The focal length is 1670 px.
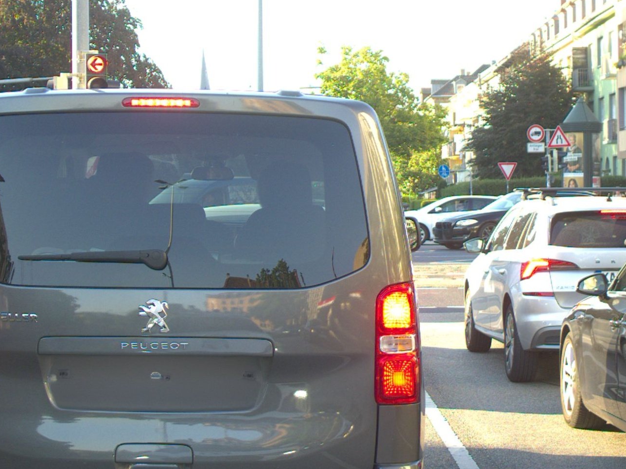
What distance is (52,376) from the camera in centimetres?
548

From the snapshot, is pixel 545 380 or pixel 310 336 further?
pixel 545 380

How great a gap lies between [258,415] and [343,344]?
380 mm

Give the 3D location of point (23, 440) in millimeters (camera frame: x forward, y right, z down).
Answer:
(5533, -964, 679)

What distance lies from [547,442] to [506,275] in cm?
412

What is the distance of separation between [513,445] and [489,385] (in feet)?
10.8

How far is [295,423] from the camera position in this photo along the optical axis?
5539 mm

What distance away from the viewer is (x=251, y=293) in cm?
552

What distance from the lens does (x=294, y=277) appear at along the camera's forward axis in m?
5.54

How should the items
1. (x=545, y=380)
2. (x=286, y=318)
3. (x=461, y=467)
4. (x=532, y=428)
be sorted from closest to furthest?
(x=286, y=318)
(x=461, y=467)
(x=532, y=428)
(x=545, y=380)

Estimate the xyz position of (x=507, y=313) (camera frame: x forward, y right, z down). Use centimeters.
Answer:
(1482, 173, 70)

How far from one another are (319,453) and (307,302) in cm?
50

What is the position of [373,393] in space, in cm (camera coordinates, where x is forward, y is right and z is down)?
(550, 20, 52)

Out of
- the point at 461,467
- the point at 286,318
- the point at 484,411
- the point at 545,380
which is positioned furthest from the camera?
the point at 545,380

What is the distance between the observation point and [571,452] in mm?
10267

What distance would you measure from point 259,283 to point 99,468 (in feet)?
2.62

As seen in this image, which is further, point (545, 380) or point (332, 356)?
point (545, 380)

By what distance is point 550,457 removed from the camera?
10018mm

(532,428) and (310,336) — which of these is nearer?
(310,336)

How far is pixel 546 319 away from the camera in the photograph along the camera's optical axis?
13.2 metres

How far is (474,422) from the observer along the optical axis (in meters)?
11.4

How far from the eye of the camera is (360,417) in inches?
218

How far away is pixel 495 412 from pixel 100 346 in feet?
22.6
